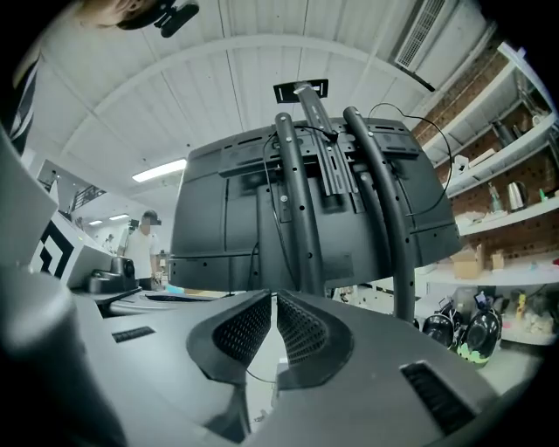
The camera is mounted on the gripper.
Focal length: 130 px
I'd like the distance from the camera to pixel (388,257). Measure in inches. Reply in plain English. Approximately 11.1 inches.
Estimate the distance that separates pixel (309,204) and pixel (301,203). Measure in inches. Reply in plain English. I get 0.7 inches.
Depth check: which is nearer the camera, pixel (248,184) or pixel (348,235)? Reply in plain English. pixel (348,235)
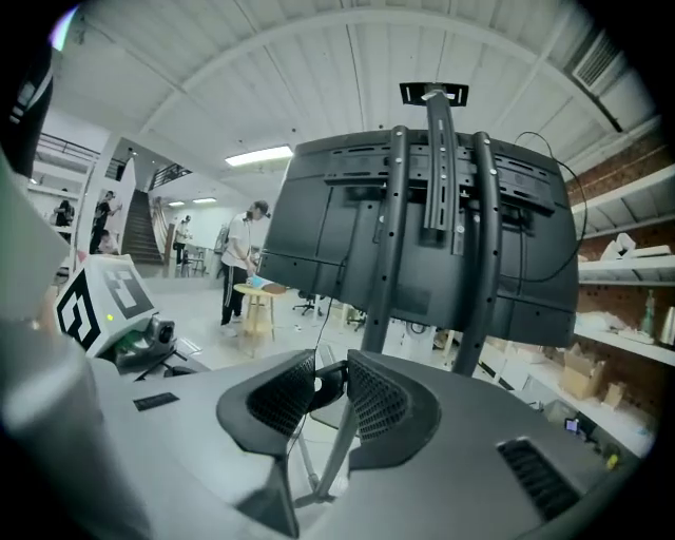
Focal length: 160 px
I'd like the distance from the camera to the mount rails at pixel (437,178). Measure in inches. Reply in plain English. Approximately 12.9 inches.
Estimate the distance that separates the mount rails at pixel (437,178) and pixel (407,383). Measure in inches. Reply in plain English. I get 17.4 inches.
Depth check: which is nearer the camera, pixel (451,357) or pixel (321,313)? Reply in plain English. pixel (451,357)
